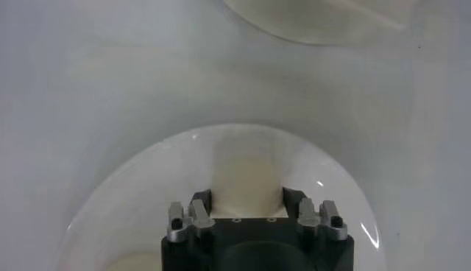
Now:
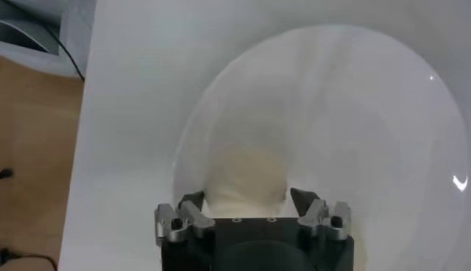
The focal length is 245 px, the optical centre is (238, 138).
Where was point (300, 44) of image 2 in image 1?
[191, 144]
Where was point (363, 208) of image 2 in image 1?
out of view
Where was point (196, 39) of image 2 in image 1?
[84, 141]
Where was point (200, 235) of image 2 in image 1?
on the gripper
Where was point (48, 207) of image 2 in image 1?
out of view
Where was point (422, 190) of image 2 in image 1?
out of view
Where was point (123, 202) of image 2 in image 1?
out of view
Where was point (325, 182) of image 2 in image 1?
out of view
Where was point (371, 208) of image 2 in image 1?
out of view
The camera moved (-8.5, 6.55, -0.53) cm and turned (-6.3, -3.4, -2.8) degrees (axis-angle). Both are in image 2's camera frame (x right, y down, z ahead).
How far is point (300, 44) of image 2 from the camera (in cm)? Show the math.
In image 1: (191, 144)
Lens distortion: small
Without the rotation = (191, 144) rotated by (6.3, 3.4, 2.8) degrees = (206, 115)
Parallax in x = 206 - 300 = -94 px
Pixels from centre = 206 - 238 = -32 px
Depth = (focal length * move right - pixels from centre * move ahead) / parallax = (245 * (-8.5) - (-32) * (-0.53)) / (-94) = (-2082.5 - 16.96) / (-94) = -2099.46 / (-94) = 22.3 cm
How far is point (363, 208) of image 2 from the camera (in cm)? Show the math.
In image 1: out of view, so can't triangulate
Depth by eye ~ 27.0 cm
